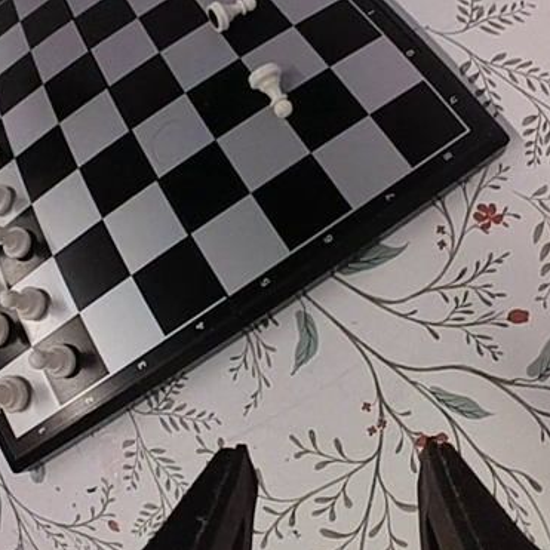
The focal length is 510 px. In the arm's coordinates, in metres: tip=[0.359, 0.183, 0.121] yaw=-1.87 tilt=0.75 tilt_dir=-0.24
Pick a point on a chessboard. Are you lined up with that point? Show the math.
Chessboard: pixel (181, 208)
Spot straight below the gripper: (349, 413)
Gap right in the picture ≈ -0.071 m
Gap up in the picture ≈ 0.088 m
Picture right, in the arm's axes = (cos(yaw), sin(yaw)) = (cos(-1.87), sin(-1.87)) = (-0.295, -0.956)
Picture up, in the arm's axes = (-sin(yaw), cos(yaw)) = (0.956, -0.295)
Move = gap right * picture right + gap up * picture up = -0.071 * (-0.295, -0.956) + 0.088 * (0.956, -0.295) = (0.105, 0.042) m
Target = tip + move = (0.359, 0.183) + (0.105, 0.042) = (0.464, 0.225) m
Distance to move = sqrt(0.105^2 + 0.042^2) = 0.113 m
Lined up (within 0.02 m)? 0.113 >= 0.02, so no
